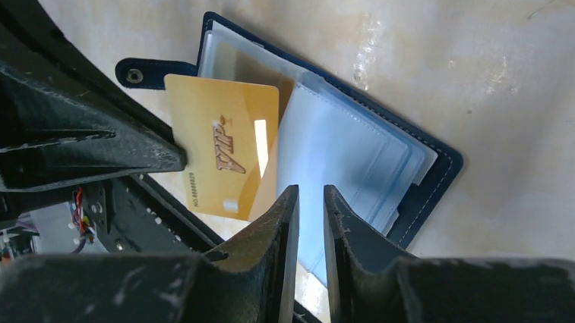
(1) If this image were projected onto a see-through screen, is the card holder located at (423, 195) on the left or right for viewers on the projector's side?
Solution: right
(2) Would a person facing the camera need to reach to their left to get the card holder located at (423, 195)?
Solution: yes
